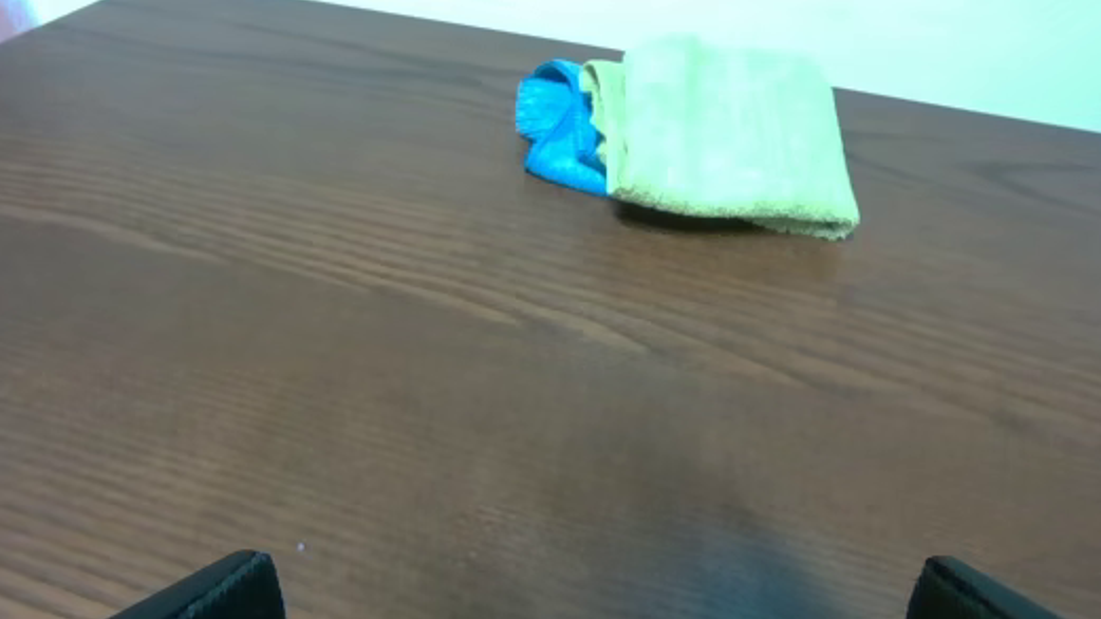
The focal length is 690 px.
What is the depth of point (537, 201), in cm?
41.4
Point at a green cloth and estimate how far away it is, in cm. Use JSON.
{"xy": [713, 115], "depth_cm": 38.9}
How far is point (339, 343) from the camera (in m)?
0.32
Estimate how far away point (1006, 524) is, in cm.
27.3
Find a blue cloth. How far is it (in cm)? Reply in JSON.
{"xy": [556, 129], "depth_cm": 42.6}
